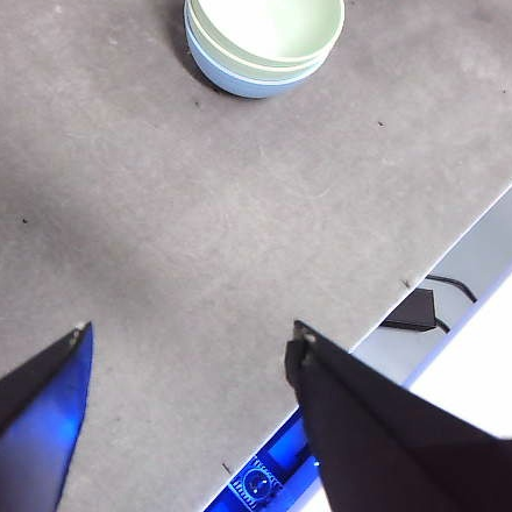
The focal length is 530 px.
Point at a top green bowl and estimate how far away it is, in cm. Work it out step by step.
Location: (271, 8)
Endpoints: (194, 9), (343, 9)
Apparent size = 343 - 194 = 149 px
Physical size ≈ 13.7 cm
Depth = focal length × physical size / apparent size = 530 × 13.7 / 149 = 48.7 cm
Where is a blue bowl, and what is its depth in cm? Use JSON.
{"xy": [241, 86], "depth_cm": 47.9}
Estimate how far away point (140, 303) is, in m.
0.424
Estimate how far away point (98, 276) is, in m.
0.426
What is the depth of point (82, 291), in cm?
42.0
